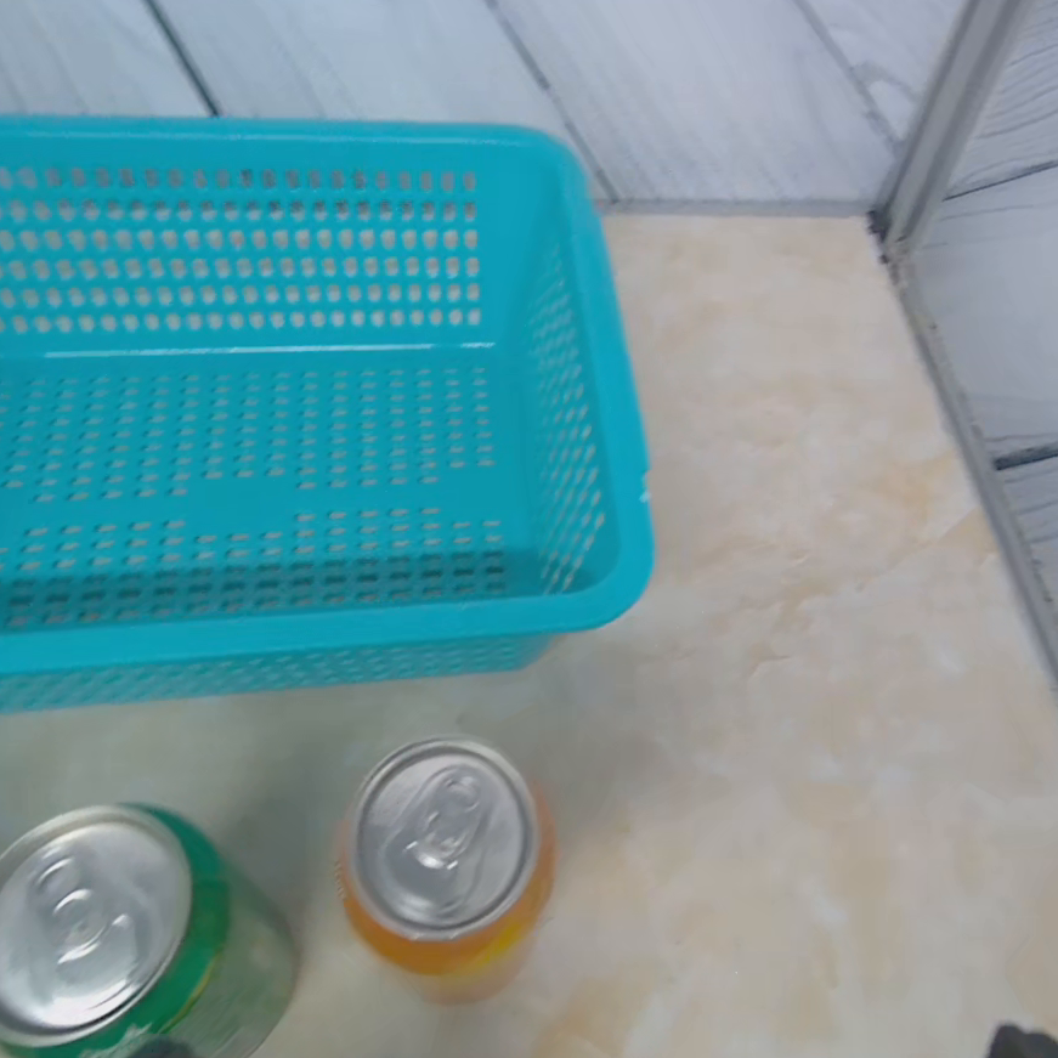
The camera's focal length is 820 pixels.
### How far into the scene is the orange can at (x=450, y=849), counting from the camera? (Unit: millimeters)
Approximately 223 mm.

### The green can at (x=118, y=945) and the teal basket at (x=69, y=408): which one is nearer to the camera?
The green can.

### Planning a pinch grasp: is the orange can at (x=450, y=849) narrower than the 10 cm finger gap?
Yes.

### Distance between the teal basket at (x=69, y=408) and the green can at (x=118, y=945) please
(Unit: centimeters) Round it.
Approximately 31 cm.

